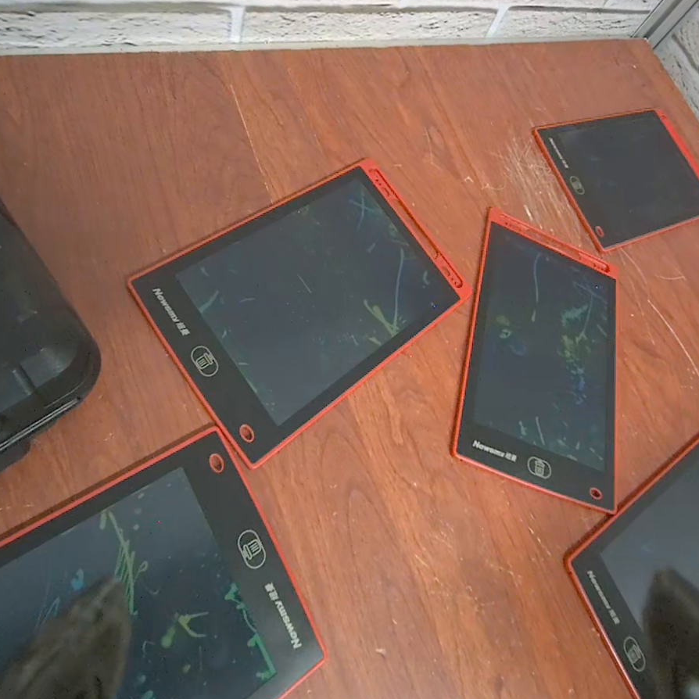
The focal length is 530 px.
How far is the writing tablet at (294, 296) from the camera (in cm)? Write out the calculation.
Physical size ≈ 21.6 cm
Endpoints: (187, 377), (408, 211)
Size in pixels = √((408 − 187)² + (377 − 211)²) = 276 px
Distance from the camera = focal length × physical size / size in pixels = 530 × 21.6 / 276 = 41.5 cm
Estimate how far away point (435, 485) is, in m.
0.368
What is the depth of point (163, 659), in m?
0.278
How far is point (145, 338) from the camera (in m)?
0.341
